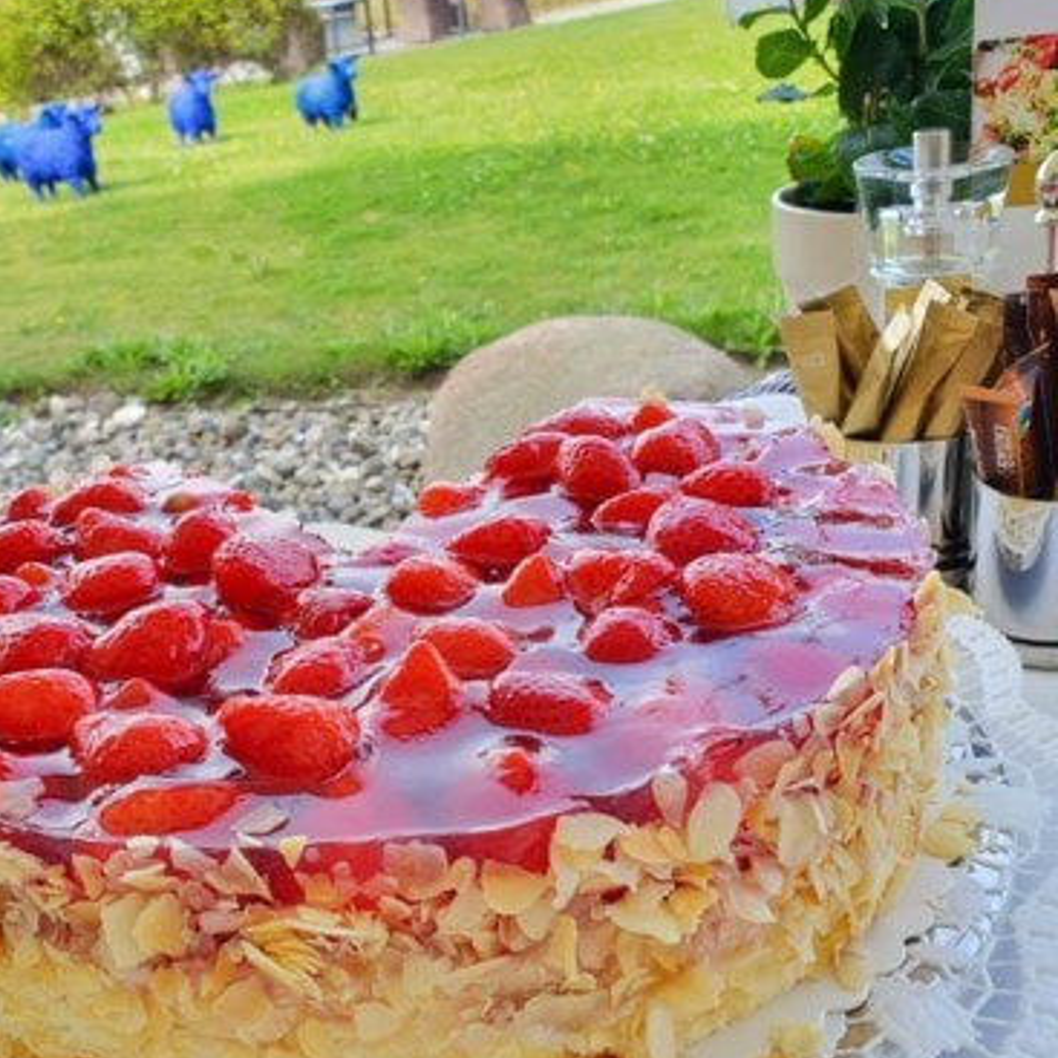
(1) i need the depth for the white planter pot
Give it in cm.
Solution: 130 cm
